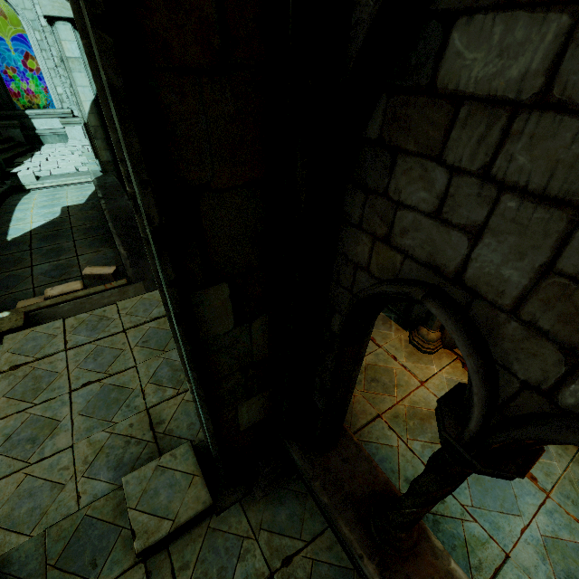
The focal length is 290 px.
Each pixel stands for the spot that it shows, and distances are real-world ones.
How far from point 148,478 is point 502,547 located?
3.97m

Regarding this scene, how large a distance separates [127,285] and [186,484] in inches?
182

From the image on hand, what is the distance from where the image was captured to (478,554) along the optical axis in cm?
308

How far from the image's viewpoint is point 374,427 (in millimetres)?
4102

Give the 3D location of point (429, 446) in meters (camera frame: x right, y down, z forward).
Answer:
(1.90, 2.13, 3.93)

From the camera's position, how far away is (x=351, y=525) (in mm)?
2590

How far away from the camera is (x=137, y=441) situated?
3750 mm

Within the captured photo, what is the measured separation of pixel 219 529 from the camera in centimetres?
312

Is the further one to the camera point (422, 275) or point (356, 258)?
point (356, 258)

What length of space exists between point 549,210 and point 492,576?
12.9ft

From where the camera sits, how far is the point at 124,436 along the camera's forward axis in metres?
3.80

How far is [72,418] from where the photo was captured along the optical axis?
3994mm

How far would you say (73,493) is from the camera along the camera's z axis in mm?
3311

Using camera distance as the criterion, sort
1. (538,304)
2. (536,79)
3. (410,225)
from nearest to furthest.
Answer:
(536,79), (538,304), (410,225)

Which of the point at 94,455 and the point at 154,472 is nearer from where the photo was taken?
the point at 154,472

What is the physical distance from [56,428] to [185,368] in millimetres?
2740

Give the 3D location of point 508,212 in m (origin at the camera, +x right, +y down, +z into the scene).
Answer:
(0.80, -0.28, 1.06)

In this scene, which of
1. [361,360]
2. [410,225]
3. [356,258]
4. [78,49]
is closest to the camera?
[410,225]

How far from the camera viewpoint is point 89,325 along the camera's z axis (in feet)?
17.5

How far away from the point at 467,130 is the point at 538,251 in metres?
0.51

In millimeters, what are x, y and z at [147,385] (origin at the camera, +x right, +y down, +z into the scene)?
(-2167, 1465, 4402)

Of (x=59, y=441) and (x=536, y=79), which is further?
(x=59, y=441)

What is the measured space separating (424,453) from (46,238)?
974 centimetres
